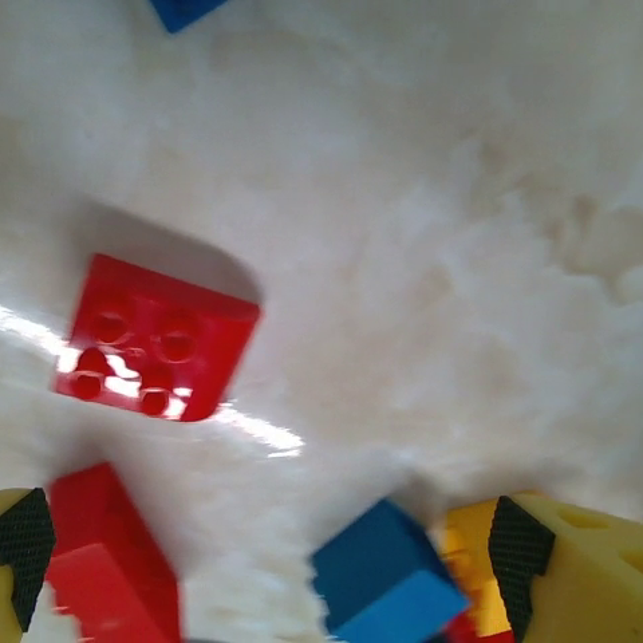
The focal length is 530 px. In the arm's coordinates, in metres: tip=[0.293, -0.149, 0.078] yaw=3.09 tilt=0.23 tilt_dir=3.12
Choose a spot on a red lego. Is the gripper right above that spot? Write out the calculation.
Red lego: pixel (154, 343)
Going straight down, the gripper lands at: (228, 375)
Offset right in the image ≈ -0.018 m
Offset up in the image ≈ 0.013 m
Image right, in the arm's axes = (cos(yaw), sin(yaw)) = (cos(3.09), sin(3.09)) = (-0.999, 0.052)
Image up, in the arm's axes = (-sin(yaw), cos(yaw)) = (-0.052, -0.999)
Move = offset right · image right + offset up · image up = -0.018 · (-0.999, 0.052) + 0.013 · (-0.052, -0.999) = (0.017, -0.014) m
Goal = tip + move = (0.293, -0.149) + (0.017, -0.014) = (0.310, -0.163) m
Length of the move = √(0.017² + (-0.014)²) = 0.022 m
Lined up (within 0.02 m)? 0.022 ≥ 0.02, so no
